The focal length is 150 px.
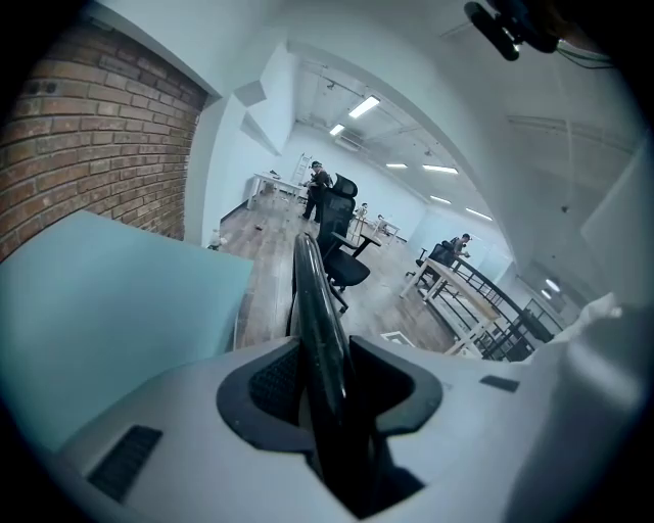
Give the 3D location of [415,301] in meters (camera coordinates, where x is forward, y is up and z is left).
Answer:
(2.535, -0.733, -1.595)

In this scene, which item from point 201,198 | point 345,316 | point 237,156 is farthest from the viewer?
point 237,156

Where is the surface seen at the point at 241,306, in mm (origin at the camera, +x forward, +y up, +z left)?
(1124, -366, 687)

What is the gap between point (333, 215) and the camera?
4.705ft

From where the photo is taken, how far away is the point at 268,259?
1.838 meters

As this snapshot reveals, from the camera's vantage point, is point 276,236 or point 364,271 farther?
point 276,236

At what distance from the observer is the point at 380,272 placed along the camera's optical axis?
121.02 inches

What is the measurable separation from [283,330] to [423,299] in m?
2.773

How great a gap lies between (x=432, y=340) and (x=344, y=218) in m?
1.985

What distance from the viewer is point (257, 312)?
3.783ft

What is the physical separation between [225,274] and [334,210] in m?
1.229

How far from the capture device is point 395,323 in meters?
1.792

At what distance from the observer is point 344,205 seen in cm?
151.1

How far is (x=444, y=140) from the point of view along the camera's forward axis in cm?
130.8

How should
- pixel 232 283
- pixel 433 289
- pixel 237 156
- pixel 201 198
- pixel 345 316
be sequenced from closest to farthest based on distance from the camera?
pixel 232 283 < pixel 201 198 < pixel 345 316 < pixel 237 156 < pixel 433 289

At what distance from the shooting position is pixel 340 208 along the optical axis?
1488mm

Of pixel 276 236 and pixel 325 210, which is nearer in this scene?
pixel 325 210

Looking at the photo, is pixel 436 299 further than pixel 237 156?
Yes

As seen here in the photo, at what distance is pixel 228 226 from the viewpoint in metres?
2.129

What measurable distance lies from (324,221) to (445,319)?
2.730 meters

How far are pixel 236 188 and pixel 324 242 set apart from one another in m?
2.174

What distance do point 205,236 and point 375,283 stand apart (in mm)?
2449

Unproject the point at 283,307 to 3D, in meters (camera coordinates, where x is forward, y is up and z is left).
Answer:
(1.310, -0.413, 0.387)
